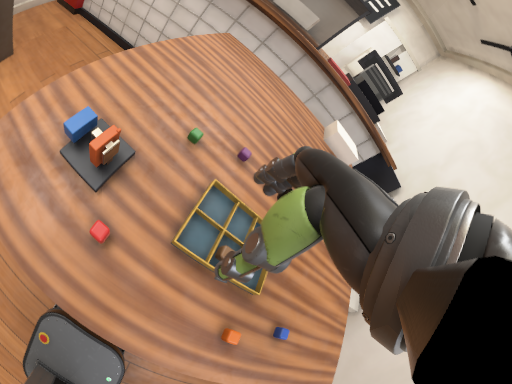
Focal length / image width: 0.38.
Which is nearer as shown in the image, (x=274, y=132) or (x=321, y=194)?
(x=321, y=194)

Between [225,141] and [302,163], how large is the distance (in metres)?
0.382

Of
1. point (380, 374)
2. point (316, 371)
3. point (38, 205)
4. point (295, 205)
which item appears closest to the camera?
point (295, 205)

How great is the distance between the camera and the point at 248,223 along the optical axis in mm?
412

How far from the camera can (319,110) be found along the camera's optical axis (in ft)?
3.918

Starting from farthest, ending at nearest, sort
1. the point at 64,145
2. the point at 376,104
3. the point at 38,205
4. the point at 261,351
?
the point at 376,104 → the point at 261,351 → the point at 64,145 → the point at 38,205

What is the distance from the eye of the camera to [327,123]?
4.063 ft

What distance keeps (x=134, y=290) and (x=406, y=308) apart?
1.036ft

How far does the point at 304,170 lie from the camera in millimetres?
111

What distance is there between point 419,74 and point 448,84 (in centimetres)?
90.6

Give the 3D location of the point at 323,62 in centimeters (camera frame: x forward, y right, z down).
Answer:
(87.8, 37.4, -71.7)

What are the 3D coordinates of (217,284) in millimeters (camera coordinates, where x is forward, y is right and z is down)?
(319, -69, 165)

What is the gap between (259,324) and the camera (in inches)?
13.15

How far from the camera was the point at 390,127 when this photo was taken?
2.071 meters

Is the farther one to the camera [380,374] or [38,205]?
[380,374]

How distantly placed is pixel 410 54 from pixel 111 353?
465.3cm

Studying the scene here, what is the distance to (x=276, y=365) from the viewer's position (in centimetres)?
30.9

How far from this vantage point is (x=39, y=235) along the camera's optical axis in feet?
0.494

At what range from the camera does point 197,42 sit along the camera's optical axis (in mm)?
569

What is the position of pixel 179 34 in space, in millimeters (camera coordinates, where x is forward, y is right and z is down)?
(1039, -564, -1160)

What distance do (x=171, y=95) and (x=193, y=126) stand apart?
0.343ft

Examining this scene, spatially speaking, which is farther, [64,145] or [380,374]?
[380,374]

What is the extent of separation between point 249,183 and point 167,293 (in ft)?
0.992
